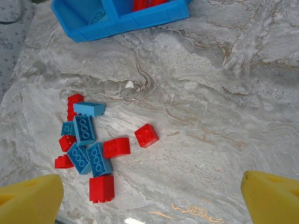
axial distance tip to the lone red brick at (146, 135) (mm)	199
